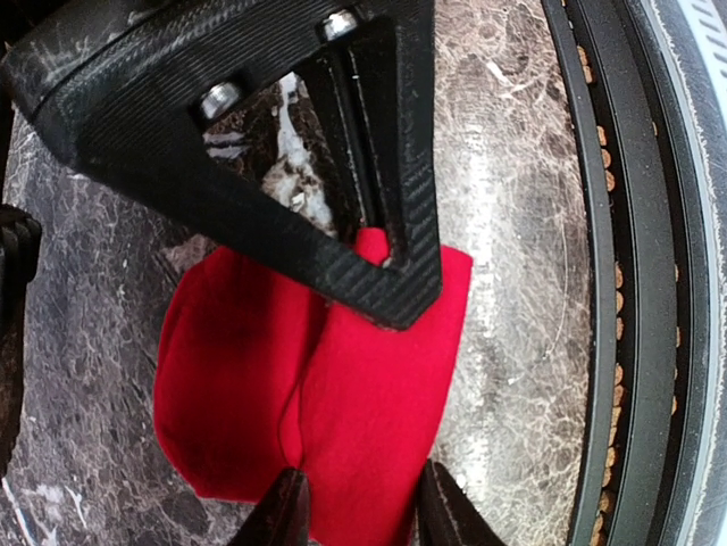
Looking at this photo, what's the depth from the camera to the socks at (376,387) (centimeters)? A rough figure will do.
Around 9 cm
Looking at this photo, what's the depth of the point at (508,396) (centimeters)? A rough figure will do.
Around 11 cm
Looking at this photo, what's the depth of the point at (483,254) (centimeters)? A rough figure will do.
Around 11 cm
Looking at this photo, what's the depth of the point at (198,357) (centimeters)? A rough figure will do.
Around 10 cm
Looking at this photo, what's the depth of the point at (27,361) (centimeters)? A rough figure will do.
Around 11 cm
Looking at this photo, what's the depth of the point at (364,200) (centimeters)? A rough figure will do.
Around 9 cm
